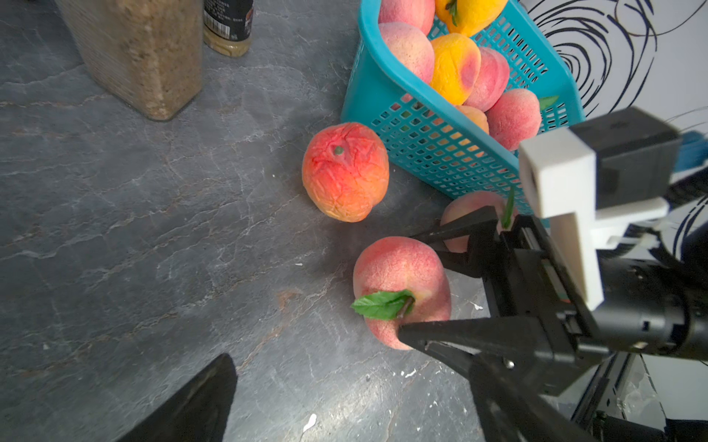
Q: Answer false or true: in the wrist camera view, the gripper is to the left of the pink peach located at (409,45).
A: true
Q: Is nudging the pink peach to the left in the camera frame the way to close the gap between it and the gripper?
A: yes
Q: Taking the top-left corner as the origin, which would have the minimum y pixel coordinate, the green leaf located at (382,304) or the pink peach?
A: the pink peach
